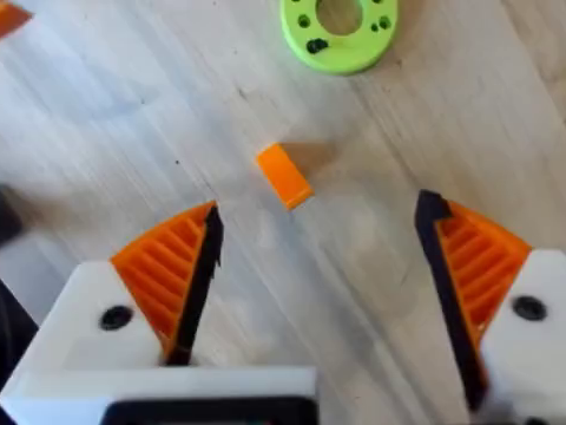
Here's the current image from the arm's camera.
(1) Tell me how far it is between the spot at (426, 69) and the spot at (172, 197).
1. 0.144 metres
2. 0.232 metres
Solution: 2. 0.232 metres
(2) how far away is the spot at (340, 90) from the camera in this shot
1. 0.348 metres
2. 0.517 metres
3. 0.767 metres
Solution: 1. 0.348 metres
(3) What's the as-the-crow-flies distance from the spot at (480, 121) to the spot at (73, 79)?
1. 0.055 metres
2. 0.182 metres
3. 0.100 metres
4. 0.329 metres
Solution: 4. 0.329 metres
